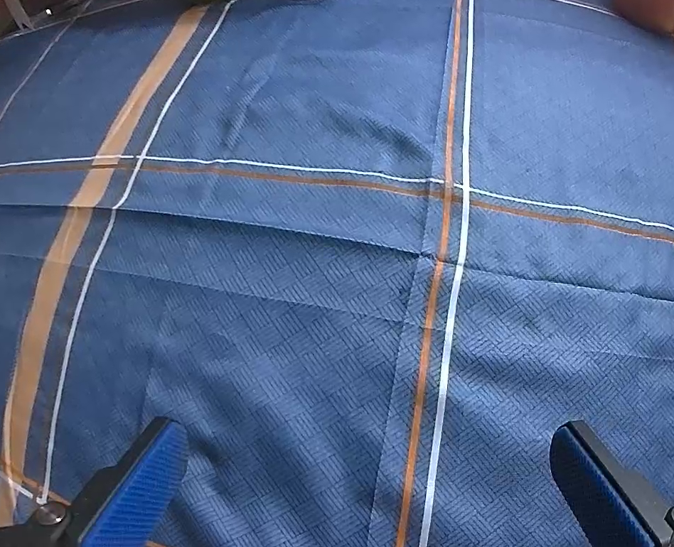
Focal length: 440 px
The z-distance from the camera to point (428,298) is 19.6 centimetres.
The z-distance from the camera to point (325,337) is 19.5 centimetres.
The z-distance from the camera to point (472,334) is 18.7 centimetres.
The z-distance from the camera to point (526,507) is 15.2 centimetres.
